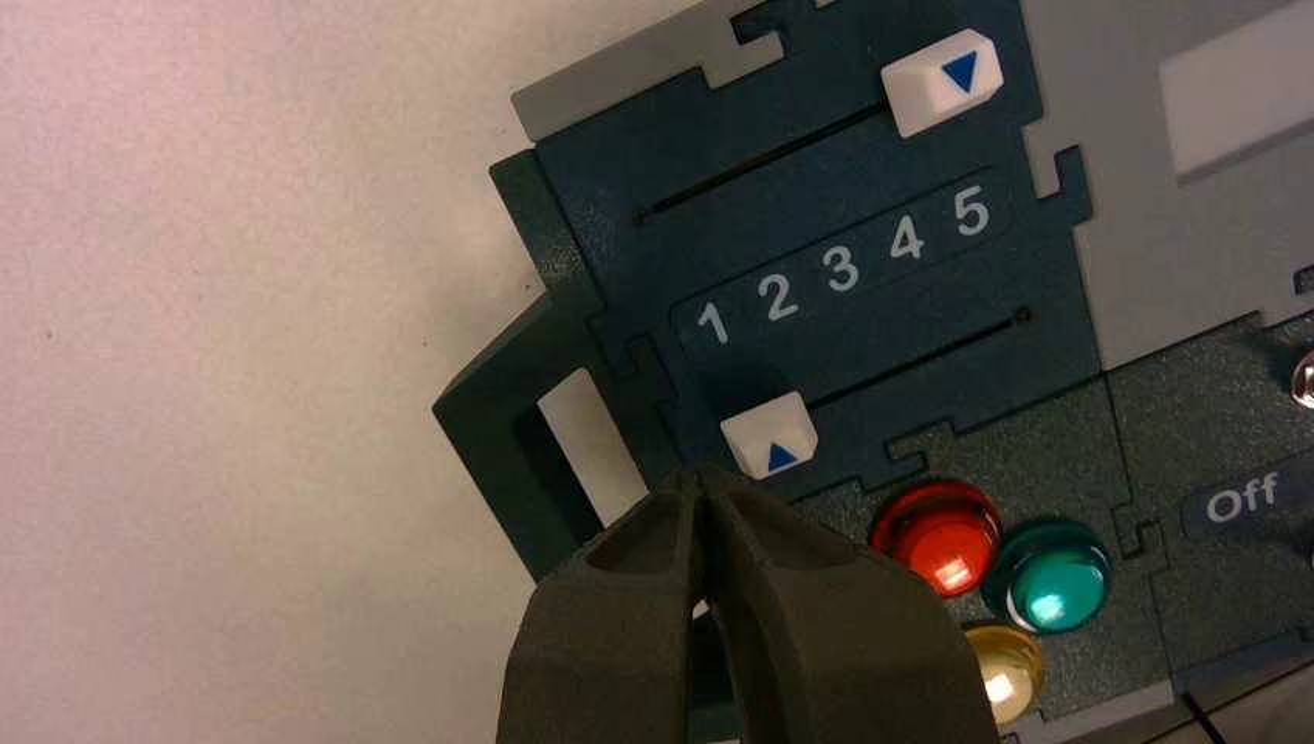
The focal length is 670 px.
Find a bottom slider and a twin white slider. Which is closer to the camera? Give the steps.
Bottom slider: at (769, 436), depth ≈ 14.5 cm
Twin white slider: at (941, 81), depth ≈ 12.0 cm
Compare the depths: 12.0 < 14.5
Answer: twin white slider
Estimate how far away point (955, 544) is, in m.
0.158
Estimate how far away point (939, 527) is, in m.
0.158
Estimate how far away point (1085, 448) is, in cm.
16.2
